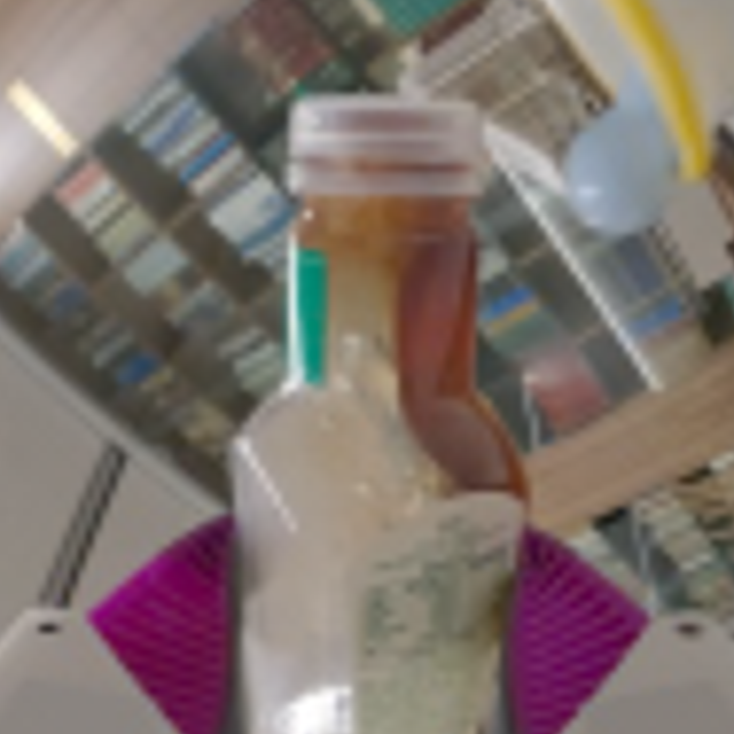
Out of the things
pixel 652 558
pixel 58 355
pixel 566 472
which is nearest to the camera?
pixel 58 355

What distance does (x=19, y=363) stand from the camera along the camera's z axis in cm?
295.2

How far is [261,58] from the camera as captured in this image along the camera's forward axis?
2.076 m

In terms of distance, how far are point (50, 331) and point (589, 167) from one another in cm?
316.4

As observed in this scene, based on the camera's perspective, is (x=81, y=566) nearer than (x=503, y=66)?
No

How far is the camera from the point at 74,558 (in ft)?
8.951

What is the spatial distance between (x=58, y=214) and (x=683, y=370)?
2.720 m

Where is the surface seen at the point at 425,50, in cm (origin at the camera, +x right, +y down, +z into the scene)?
(19.2, -101.4, 203.5)

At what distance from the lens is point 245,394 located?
3023 mm

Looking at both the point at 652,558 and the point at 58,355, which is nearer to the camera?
the point at 58,355

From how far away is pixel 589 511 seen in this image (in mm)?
3406

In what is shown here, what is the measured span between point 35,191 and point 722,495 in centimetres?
367.6

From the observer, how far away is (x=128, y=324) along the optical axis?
2.828 meters

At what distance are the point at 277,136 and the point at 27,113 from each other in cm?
98.9

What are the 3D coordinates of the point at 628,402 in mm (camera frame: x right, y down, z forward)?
(1169, 186, 2923)

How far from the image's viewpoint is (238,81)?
2141 mm

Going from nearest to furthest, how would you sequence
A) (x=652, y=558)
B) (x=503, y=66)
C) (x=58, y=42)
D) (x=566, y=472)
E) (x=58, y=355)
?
(x=503, y=66) → (x=58, y=42) → (x=58, y=355) → (x=566, y=472) → (x=652, y=558)

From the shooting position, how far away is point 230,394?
304.0 cm

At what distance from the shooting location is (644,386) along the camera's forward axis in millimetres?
2870

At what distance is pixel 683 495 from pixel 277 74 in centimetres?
288.4

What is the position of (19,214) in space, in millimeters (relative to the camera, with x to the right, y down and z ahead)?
(-1443, -583, 2519)

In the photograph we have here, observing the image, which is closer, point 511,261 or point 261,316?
point 511,261

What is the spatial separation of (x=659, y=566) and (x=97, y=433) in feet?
10.679
